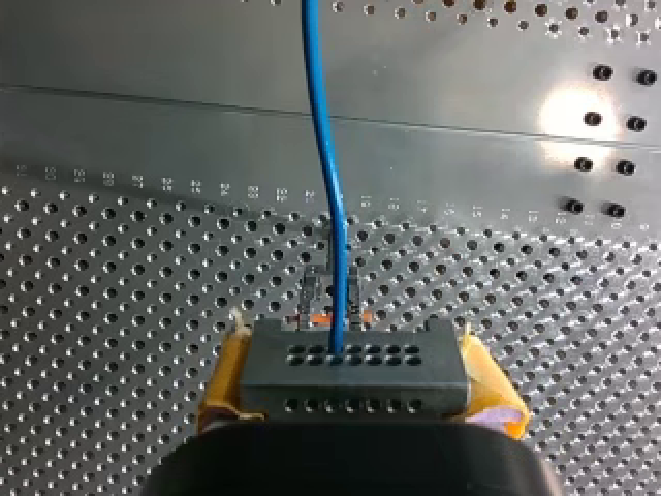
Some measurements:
> Let me check the distance from the surface at (250, 282) to the surface at (131, 331).
0.099m
> The surface at (106, 463) and the surface at (577, 182): which is further from the camera?
the surface at (106, 463)
> what depth is the surface at (250, 282) at
0.461m
